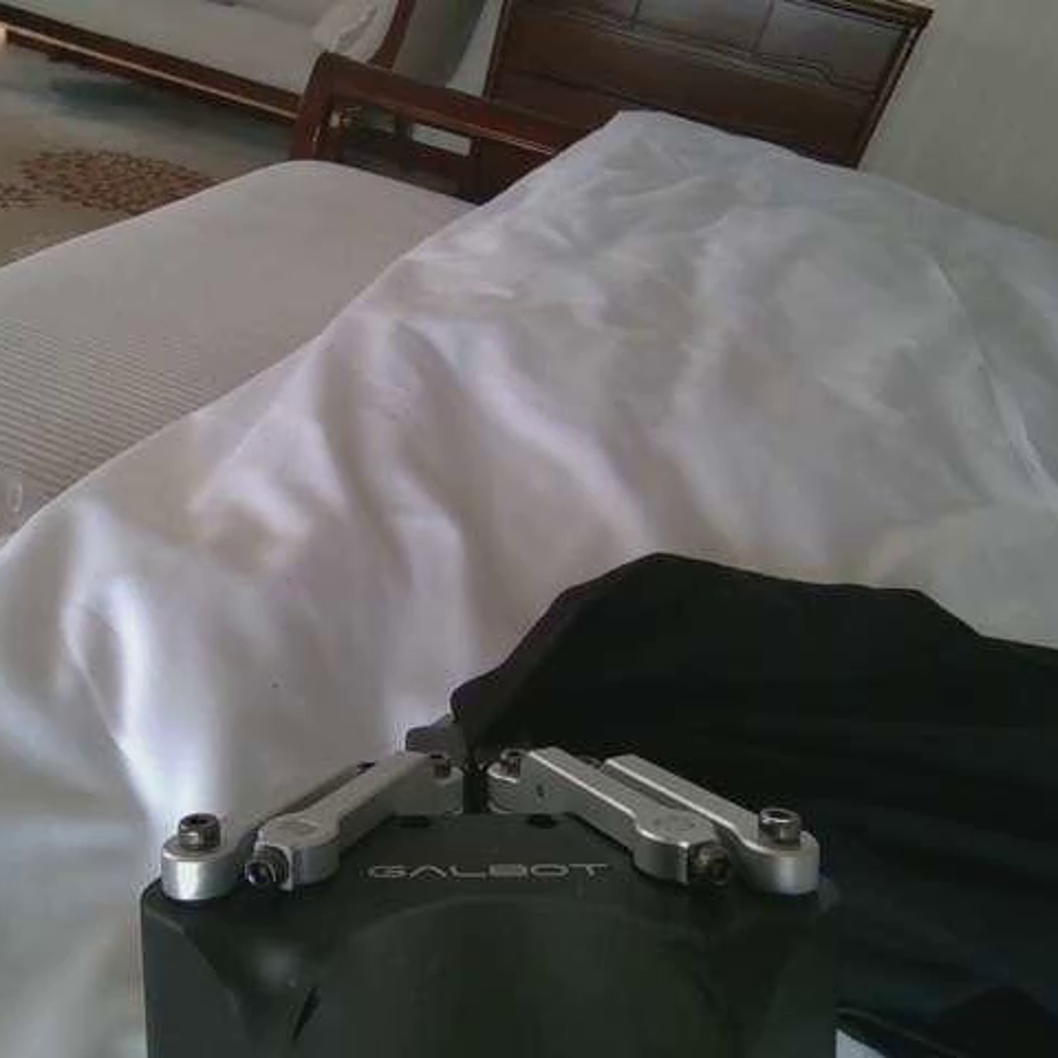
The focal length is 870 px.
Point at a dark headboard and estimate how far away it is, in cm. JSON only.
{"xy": [799, 76], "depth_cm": 239.7}
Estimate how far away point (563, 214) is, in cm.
77.1
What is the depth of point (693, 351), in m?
0.522
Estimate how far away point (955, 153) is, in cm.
273.3
